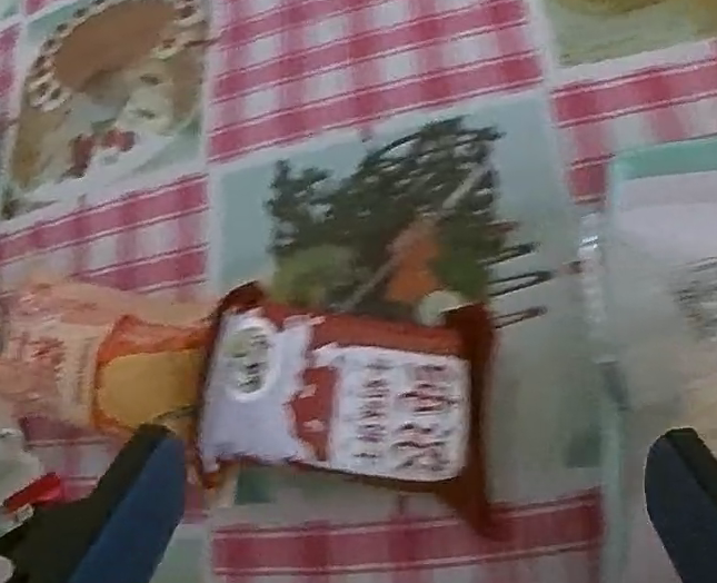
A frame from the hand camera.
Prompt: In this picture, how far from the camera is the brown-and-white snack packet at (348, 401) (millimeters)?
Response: 163mm.

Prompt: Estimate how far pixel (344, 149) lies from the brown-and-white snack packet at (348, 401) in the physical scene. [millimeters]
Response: 93mm or so.

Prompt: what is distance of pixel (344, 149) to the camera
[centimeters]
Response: Its depth is about 22.2cm.

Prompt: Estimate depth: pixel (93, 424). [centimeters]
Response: Approximately 18.7cm.

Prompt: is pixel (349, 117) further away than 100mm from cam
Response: yes

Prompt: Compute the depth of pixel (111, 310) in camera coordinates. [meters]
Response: 0.203m.

